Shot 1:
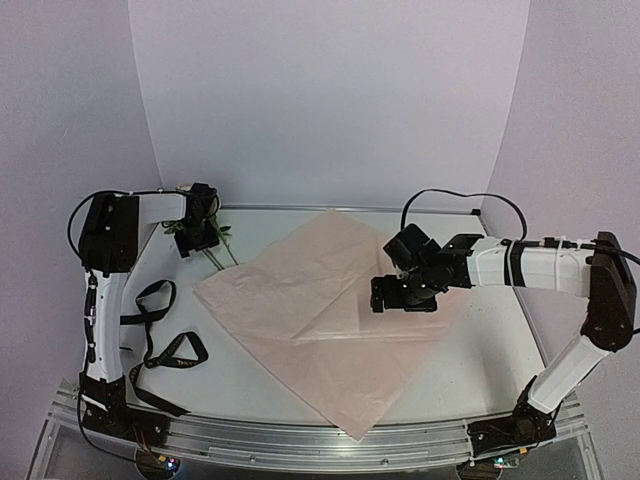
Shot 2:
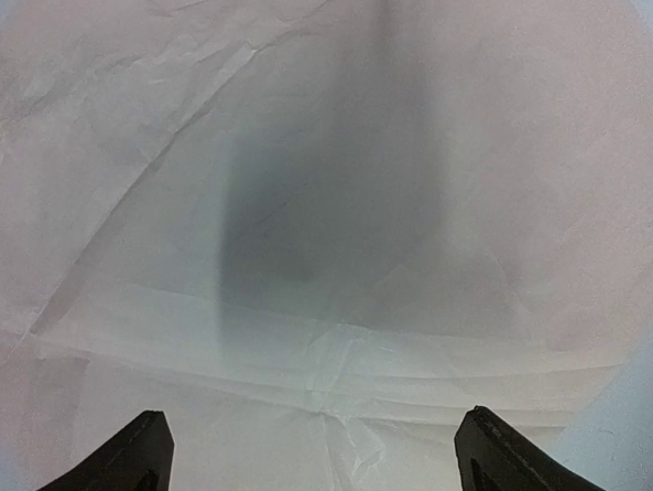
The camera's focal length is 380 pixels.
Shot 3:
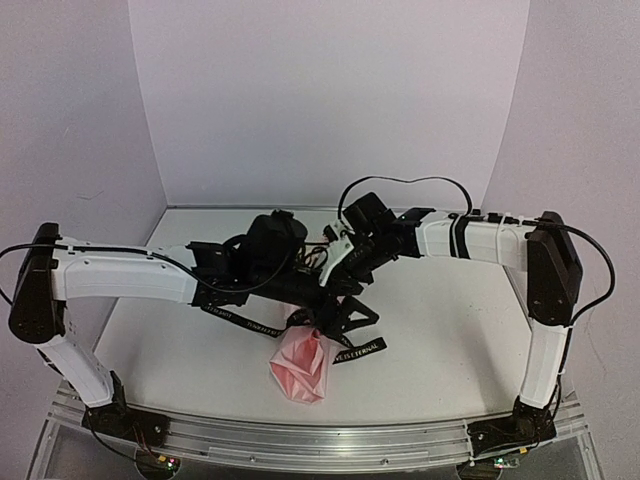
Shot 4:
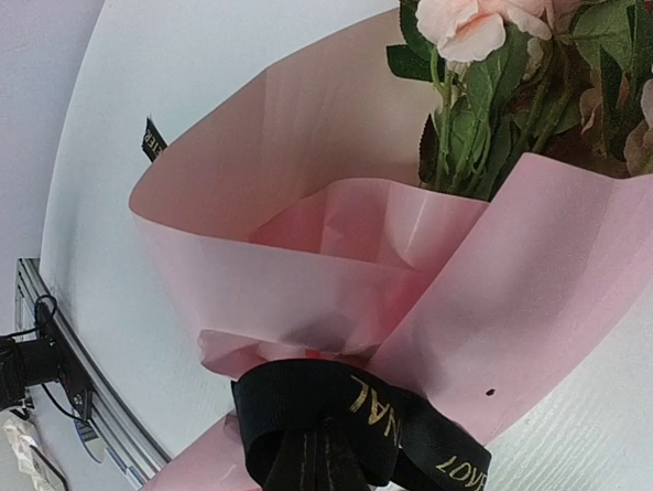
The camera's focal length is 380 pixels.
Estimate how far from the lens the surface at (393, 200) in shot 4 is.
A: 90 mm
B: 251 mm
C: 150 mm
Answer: C: 150 mm
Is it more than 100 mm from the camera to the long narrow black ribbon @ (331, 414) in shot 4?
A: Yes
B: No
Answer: B: No
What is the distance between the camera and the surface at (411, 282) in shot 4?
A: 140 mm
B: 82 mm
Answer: A: 140 mm
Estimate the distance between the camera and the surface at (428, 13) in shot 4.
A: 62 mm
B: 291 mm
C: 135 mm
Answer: C: 135 mm
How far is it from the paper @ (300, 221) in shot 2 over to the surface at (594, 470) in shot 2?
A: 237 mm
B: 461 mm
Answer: A: 237 mm
